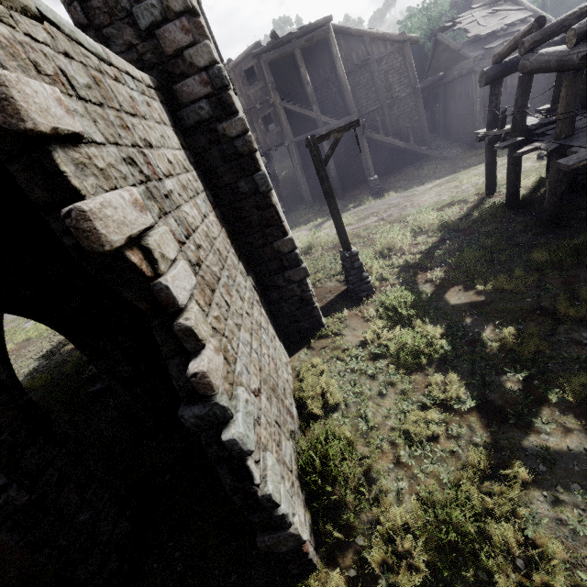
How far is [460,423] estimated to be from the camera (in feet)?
17.9

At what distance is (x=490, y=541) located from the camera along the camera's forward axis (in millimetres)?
3863

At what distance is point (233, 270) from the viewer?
592 centimetres

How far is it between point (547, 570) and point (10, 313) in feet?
27.6

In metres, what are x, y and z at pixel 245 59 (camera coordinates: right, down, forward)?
(-3.11, -15.15, 18.97)

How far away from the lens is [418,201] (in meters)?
15.7

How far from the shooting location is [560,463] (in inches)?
176

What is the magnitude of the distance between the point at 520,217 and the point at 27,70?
13890 millimetres

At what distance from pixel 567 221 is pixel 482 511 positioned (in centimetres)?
1005

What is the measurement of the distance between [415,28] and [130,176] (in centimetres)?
3511

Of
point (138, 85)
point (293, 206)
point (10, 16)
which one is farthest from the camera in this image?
point (293, 206)

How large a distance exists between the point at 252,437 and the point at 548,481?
452 cm

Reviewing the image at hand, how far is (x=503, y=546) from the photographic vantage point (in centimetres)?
381

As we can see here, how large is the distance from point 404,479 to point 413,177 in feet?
68.4

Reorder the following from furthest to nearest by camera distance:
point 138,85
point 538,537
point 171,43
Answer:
1. point 171,43
2. point 138,85
3. point 538,537

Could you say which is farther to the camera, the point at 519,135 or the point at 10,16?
the point at 519,135

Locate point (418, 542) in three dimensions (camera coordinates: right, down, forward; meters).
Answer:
(1.76, 3.49, 4.12)

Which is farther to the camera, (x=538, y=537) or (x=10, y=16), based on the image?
(x=538, y=537)

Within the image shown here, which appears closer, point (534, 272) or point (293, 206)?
point (534, 272)

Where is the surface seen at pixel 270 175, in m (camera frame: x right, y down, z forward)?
(-1.74, -8.78, 21.86)

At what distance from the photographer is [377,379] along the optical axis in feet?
22.9

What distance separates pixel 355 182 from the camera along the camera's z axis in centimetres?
2419

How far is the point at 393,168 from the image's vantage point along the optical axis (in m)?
23.7
